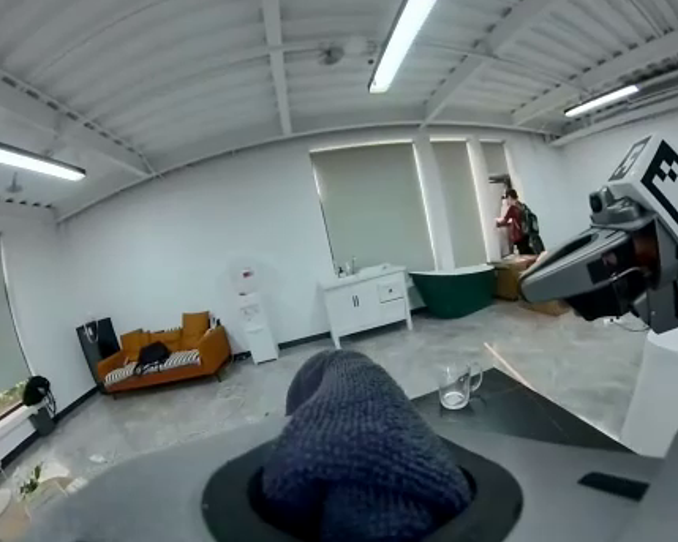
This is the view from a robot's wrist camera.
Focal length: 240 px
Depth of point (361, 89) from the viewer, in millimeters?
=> 2339 mm.
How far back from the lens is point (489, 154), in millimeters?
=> 3433 mm.
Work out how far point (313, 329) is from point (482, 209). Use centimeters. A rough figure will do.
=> 320 cm.
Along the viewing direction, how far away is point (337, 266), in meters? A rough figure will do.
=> 3.17 m.
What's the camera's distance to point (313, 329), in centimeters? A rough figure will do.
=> 308 cm.
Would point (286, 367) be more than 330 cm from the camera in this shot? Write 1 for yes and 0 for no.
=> 0
